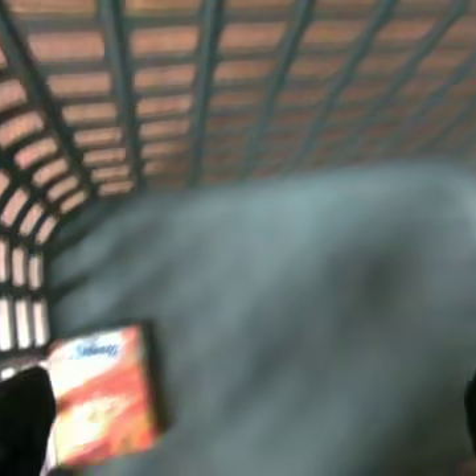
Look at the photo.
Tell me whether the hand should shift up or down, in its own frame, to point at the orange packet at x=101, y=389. Move the gripper down.
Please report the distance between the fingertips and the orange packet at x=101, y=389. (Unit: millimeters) Something like 189mm.
